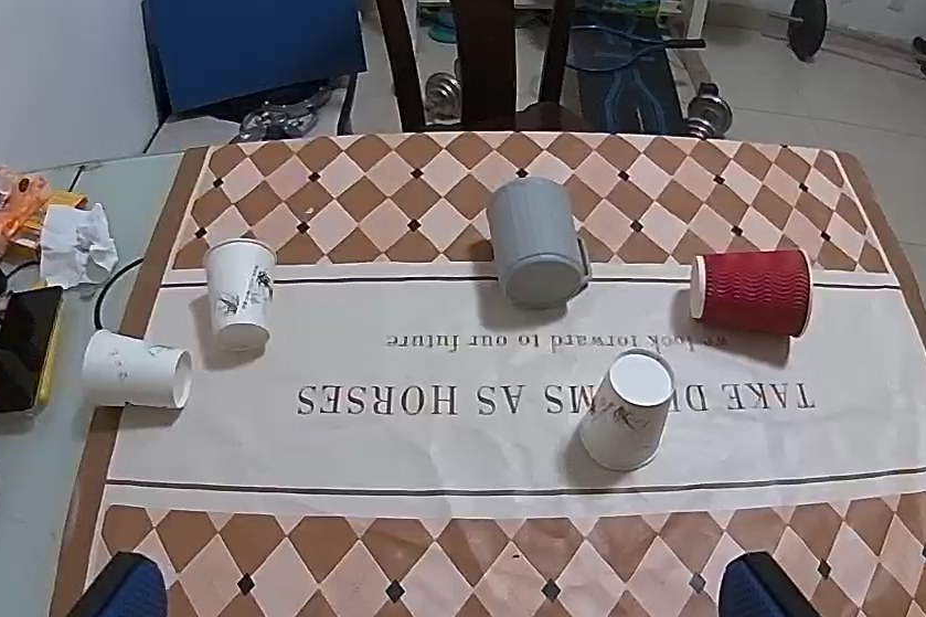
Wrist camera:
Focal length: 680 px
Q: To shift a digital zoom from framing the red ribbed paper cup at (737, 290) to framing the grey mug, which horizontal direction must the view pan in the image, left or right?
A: Left.
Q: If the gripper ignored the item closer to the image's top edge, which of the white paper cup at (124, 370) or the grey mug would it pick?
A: The white paper cup.
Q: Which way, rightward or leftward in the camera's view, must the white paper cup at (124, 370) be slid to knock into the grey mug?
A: Rightward.
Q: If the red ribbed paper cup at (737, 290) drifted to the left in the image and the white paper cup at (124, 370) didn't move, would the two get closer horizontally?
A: Yes.
